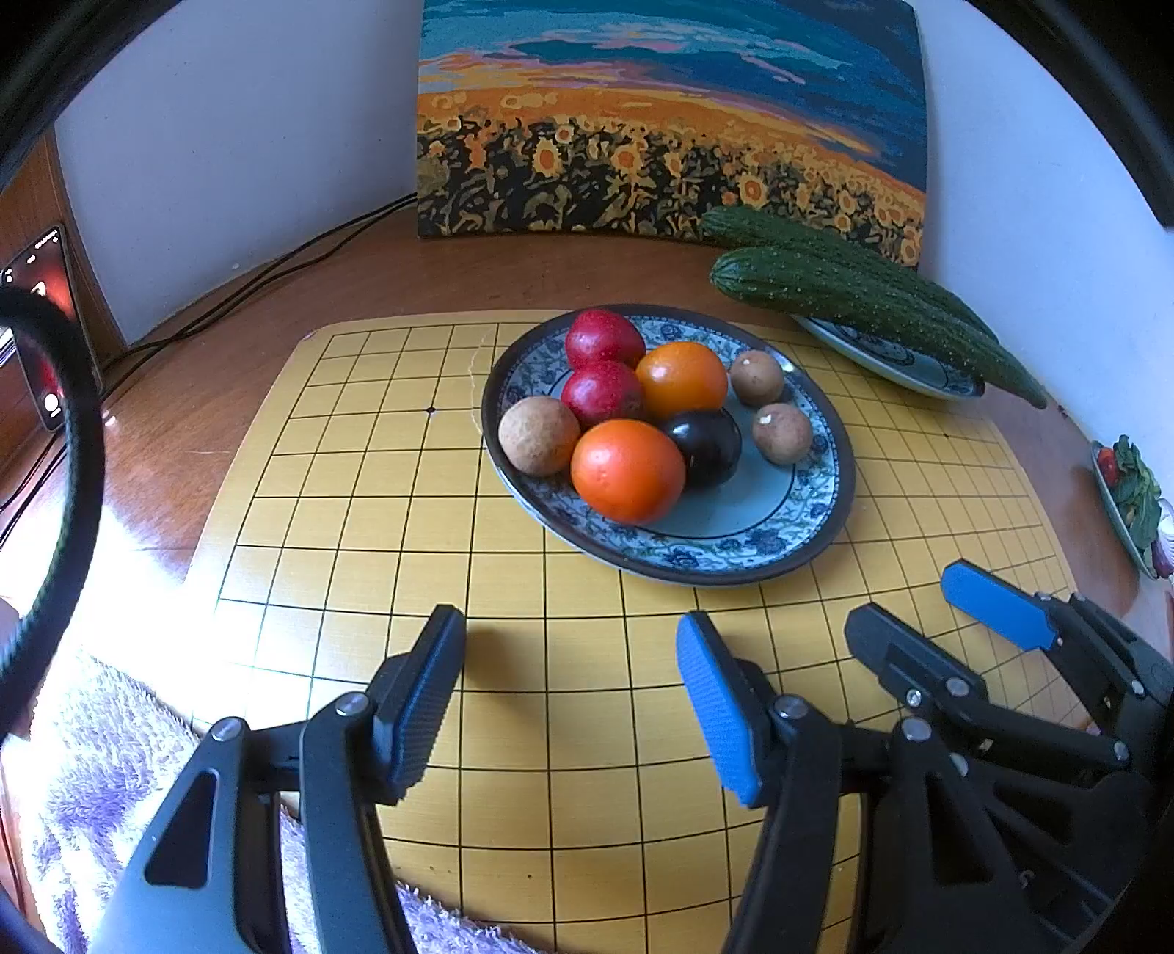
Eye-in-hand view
[request] Is the blue-patterned plate near 752,528 on the right-hand or left-hand side of the tan round fruit near 540,428 in this picture?
[reply] right
[request] Can you confirm whether the tan round fruit near 540,428 is narrower than 1 cm? True or false?
[reply] false
[request] When the sunflower painting is moved over to the tan round fruit near 540,428, does it end up farther from the camera or closer to it?
[reply] closer
[request] The sunflower painting doesn't move, so does the dark round fruit near 706,439 have to travel farther from the camera or closer to the camera to get to it?
[reply] farther
[request] The spot occupied by the dark round fruit near 706,439 is where the blue-patterned plate near 752,528 needs to end up; what move in the camera's left/right, up/down and forward/back directions gets it there? I need it in centimetres.
[reply] left by 1.9 cm, up by 2.9 cm, back by 0.7 cm
[request] To drag the sunflower painting across to the tan round fruit near 540,428, does it go up or down in the image?
[reply] down
